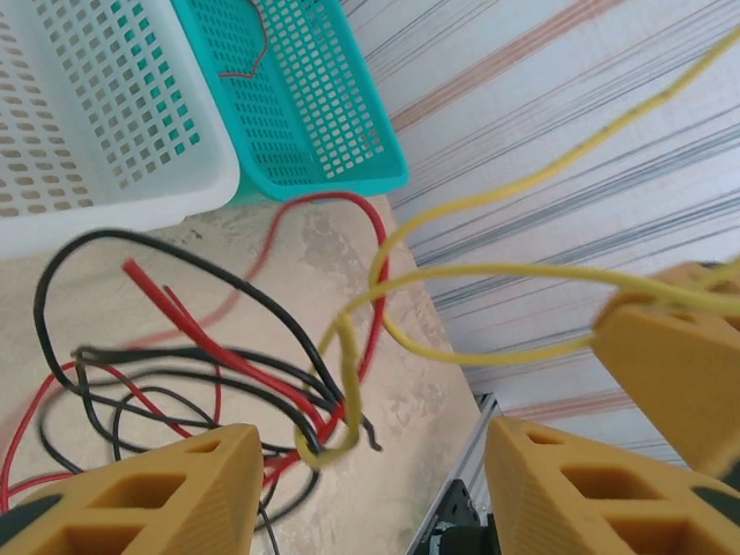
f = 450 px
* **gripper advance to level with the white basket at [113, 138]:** 259 mm
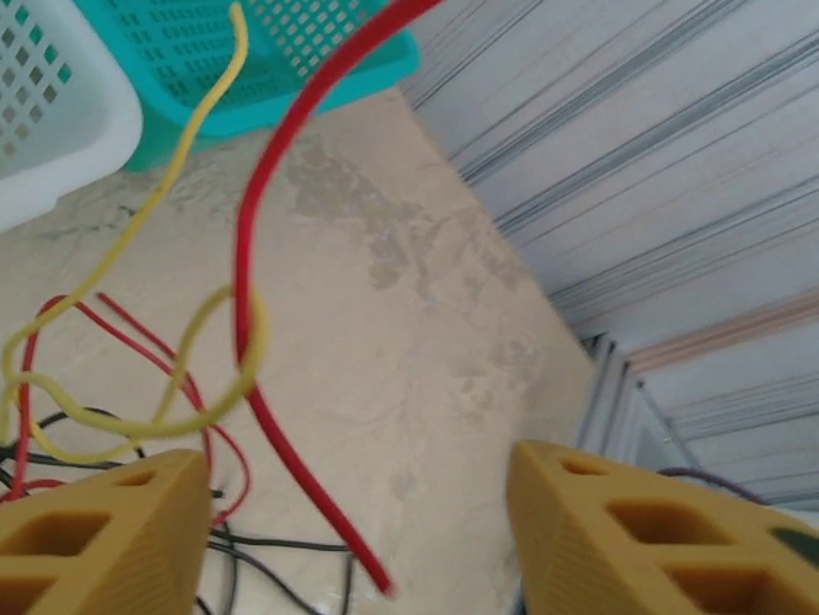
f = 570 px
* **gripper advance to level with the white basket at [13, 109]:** 199 mm
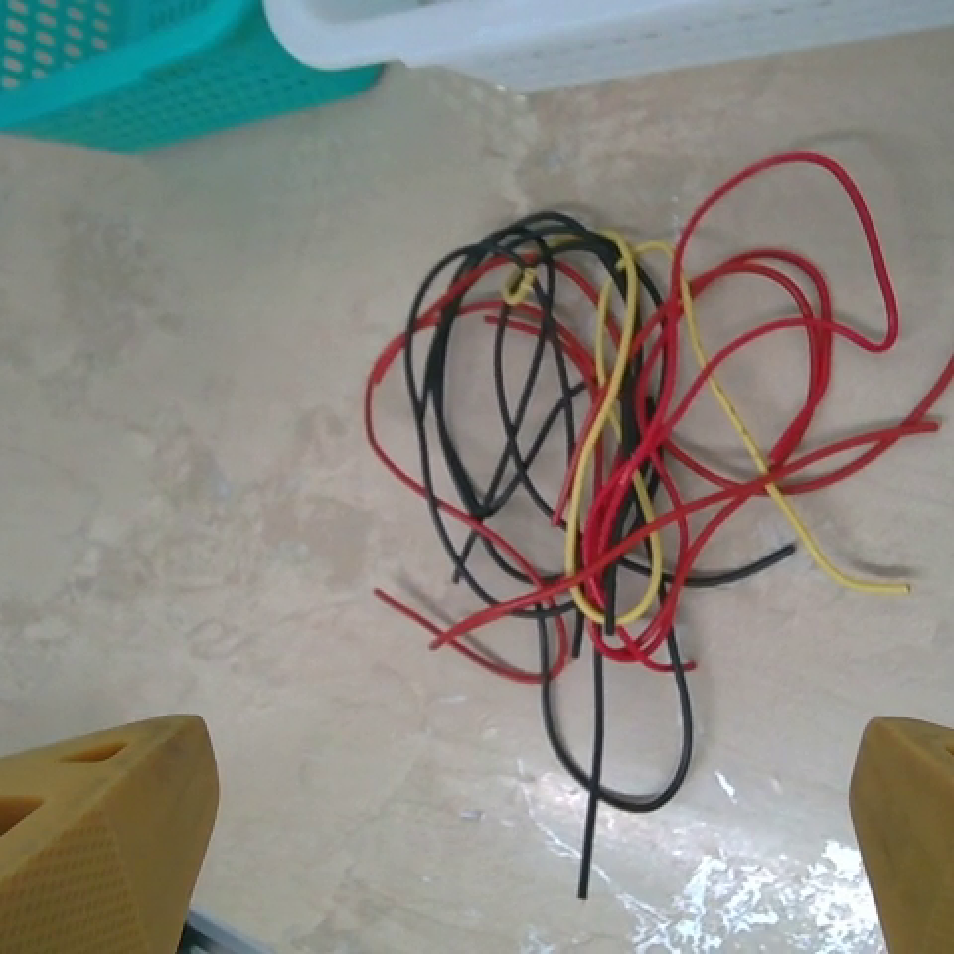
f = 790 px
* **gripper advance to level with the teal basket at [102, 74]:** 266 mm
